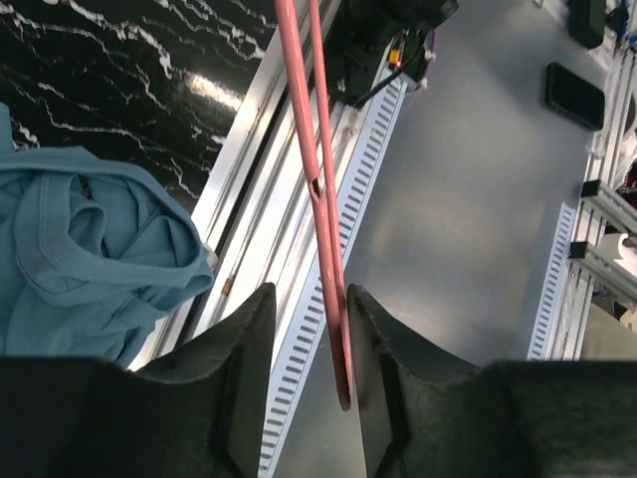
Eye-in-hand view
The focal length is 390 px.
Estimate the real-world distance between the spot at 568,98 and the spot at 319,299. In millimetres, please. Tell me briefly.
The real-world distance between the spot at 568,98 and the spot at 319,299 is approximately 537mm.
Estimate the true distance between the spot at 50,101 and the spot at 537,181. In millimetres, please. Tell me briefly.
Between the spot at 50,101 and the spot at 537,181, the distance is 622mm.
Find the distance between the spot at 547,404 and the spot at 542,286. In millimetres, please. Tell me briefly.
Measured in 3D, the distance from the spot at 547,404 to the spot at 542,286 is 640mm.
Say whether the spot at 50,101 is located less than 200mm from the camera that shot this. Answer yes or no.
No.
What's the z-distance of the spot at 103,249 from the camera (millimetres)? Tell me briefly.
The spot at 103,249 is at a depth of 310mm.
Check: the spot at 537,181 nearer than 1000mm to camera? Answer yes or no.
Yes.
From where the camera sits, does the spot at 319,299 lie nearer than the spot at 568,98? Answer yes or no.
Yes.
